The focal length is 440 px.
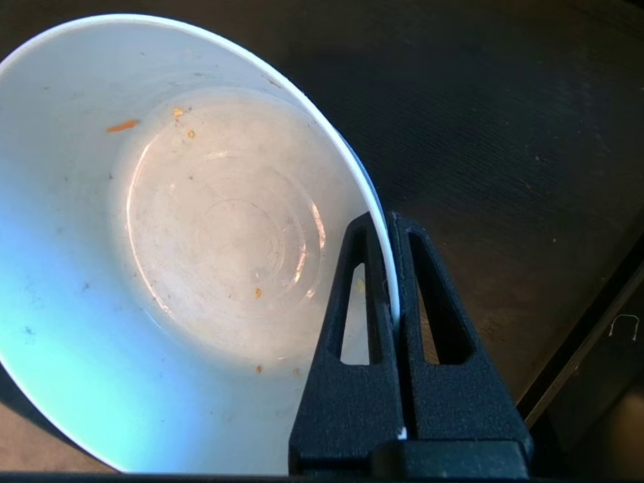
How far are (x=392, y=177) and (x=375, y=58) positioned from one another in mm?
54

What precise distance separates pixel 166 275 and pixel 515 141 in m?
0.156

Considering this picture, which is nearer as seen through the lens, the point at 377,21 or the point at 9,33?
the point at 377,21

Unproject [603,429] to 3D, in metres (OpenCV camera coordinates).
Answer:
(0.137, 0.092, 0.205)

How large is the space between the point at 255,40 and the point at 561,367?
0.212m

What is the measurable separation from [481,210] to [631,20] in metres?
0.095

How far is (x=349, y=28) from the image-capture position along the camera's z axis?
198 mm

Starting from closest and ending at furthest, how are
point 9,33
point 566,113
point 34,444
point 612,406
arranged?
point 566,113, point 612,406, point 9,33, point 34,444

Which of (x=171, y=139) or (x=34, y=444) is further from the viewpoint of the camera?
(x=34, y=444)

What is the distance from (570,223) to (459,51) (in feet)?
0.297

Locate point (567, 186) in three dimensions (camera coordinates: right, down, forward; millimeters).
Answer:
(109, -25, 188)

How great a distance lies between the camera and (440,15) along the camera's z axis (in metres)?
0.186

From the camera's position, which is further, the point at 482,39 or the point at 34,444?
the point at 34,444

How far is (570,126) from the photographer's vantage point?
18.2cm

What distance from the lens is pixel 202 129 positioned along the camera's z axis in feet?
0.517

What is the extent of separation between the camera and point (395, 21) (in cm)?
19.2

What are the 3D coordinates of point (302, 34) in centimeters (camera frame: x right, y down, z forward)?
(-0.9, -9.6, 20.4)

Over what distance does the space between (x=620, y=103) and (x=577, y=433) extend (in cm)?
15.6

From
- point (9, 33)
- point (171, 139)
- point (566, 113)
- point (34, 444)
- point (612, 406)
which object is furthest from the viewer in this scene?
point (34, 444)

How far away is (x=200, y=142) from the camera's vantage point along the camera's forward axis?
6.28 inches

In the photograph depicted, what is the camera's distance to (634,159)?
17.8 cm

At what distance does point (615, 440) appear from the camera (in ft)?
0.676

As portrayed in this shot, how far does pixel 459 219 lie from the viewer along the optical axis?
8.00 inches
